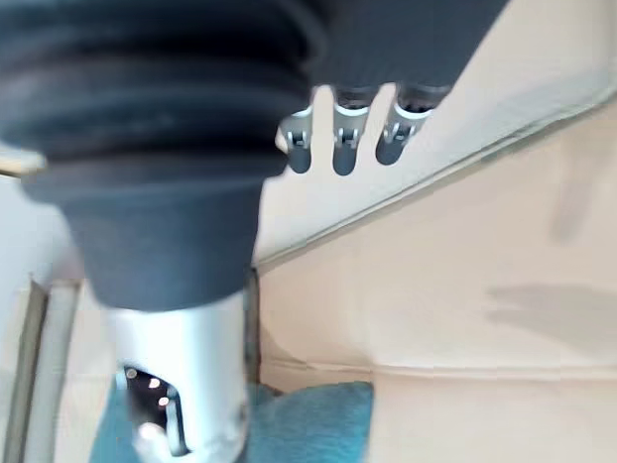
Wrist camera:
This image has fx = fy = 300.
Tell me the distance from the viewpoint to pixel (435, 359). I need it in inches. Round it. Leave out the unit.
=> 11
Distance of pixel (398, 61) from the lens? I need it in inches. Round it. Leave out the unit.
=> 3
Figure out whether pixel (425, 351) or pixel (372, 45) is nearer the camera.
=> pixel (372, 45)
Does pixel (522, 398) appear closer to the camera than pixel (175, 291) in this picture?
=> no
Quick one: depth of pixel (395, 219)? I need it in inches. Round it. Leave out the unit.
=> 14
